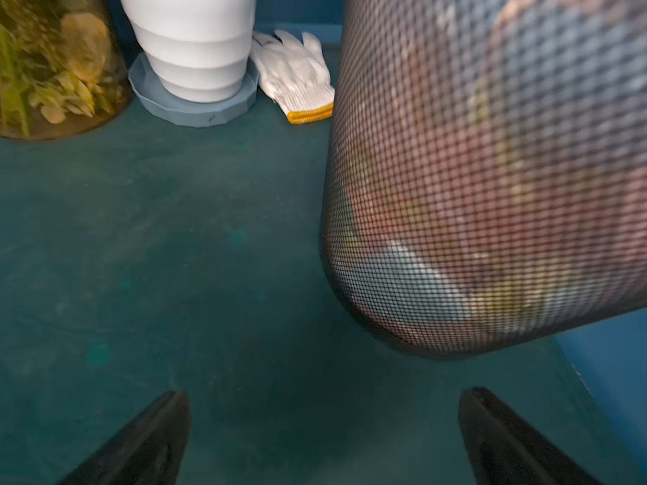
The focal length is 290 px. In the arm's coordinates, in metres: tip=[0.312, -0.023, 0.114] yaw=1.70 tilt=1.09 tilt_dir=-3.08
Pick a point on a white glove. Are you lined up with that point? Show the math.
White glove: at (295, 79)
Going straight down, the gripper lands at: (294, 443)
Error right in the picture ≈ -0.021 m
Error up in the picture ≈ 0.354 m
Picture right, in the arm's axes = (cos(yaw), sin(yaw)) = (cos(1.70), sin(1.70)) = (-0.129, 0.992)
Picture up, in the arm's axes = (-sin(yaw), cos(yaw)) = (-0.992, -0.129)
Move = error right · picture right + error up · picture up = -0.021 · (-0.129, 0.992) + 0.354 · (-0.992, -0.129) = (-0.348, -0.066) m
Goal = tip + move = (0.312, -0.023) + (-0.348, -0.066) = (-0.036, -0.089) m
Length of the move = √((-0.348)² + (-0.066)²) = 0.354 m
Lined up (within 0.02 m)? 0.354 ≥ 0.02, so no
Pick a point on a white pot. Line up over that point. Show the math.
White pot: at (189, 47)
Going straight down, the gripper lands at: (294, 443)
Error right in the picture ≈ -0.116 m
Error up in the picture ≈ 0.274 m
Picture right, in the arm's axes = (cos(yaw), sin(yaw)) = (cos(1.70), sin(1.70)) = (-0.129, 0.992)
Picture up, in the arm's axes = (-sin(yaw), cos(yaw)) = (-0.992, -0.129)
Move = error right · picture right + error up · picture up = -0.116 · (-0.129, 0.992) + 0.274 · (-0.992, -0.129) = (-0.257, -0.150) m
Goal = tip + move = (0.312, -0.023) + (-0.257, -0.150) = (0.055, -0.173) m
Length of the move = √((-0.257)² + (-0.150)²) = 0.298 m
Lined up before moving (within 0.02 m)? 0.298 ≥ 0.02, so no
